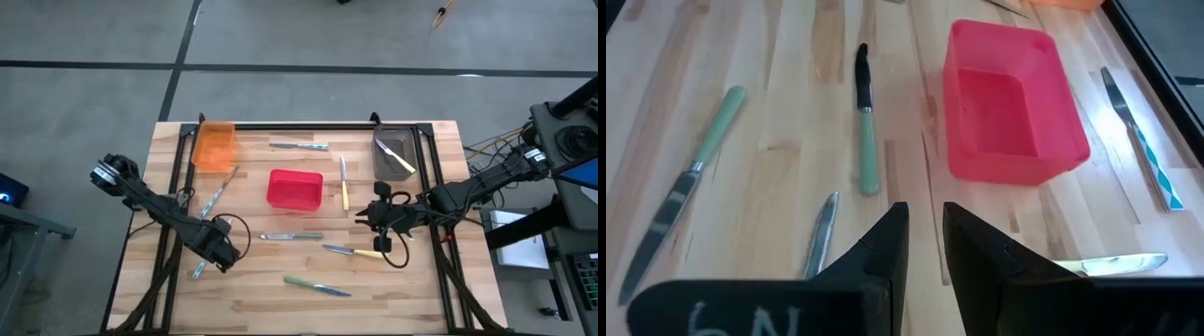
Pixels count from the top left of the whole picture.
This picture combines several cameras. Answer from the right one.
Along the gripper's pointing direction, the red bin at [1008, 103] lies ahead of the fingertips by 29.6 cm.
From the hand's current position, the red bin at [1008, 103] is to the right.
